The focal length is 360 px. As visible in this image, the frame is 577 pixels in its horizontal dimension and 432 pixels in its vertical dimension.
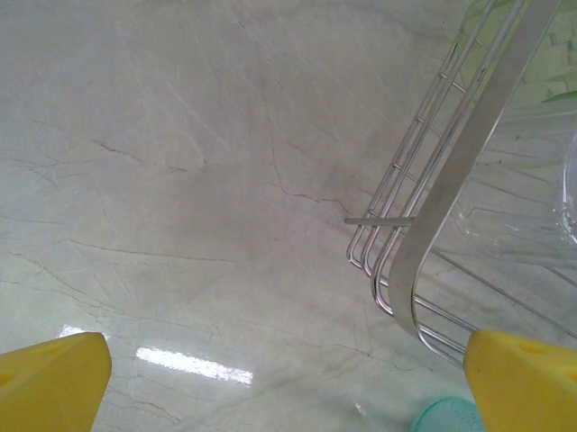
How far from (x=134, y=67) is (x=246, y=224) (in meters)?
0.103

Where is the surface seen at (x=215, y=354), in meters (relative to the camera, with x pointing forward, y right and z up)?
(0.206, -0.040, -0.080)

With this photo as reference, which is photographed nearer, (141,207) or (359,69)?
(141,207)

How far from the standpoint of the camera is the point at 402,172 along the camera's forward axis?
22.5 cm

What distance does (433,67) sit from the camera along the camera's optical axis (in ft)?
0.736

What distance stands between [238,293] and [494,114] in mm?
154

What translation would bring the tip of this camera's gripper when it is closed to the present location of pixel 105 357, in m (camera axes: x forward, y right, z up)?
(-0.001, -0.047, -0.002)

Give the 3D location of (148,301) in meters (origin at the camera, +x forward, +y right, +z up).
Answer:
(0.196, -0.075, -0.047)

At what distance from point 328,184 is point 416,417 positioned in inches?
6.78

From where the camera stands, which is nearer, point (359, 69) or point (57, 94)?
point (57, 94)

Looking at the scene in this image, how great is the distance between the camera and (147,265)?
0.195 m

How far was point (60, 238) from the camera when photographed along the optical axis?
0.184m

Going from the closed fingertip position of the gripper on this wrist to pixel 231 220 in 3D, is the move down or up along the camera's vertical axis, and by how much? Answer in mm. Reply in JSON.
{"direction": "up", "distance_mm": 33}

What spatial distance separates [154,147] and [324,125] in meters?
0.098

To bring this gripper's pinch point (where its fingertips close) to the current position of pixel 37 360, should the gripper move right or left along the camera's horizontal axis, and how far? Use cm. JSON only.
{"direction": "left", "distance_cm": 5.2}

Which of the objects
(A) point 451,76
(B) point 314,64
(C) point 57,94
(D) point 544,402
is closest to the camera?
(D) point 544,402

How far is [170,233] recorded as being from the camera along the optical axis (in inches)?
7.72

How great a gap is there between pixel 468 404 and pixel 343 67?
242mm

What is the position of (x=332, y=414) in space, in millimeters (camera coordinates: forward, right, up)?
(226, 31, -127)

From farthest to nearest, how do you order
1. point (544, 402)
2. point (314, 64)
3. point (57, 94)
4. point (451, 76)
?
point (451, 76) → point (314, 64) → point (57, 94) → point (544, 402)

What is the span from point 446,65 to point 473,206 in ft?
0.311

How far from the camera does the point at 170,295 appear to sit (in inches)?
7.81

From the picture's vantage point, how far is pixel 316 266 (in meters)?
0.217

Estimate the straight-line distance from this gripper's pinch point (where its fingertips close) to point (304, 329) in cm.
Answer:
13.0

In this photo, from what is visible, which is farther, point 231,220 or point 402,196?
point 402,196

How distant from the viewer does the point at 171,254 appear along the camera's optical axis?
197 millimetres

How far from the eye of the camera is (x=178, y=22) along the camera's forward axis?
0.620ft
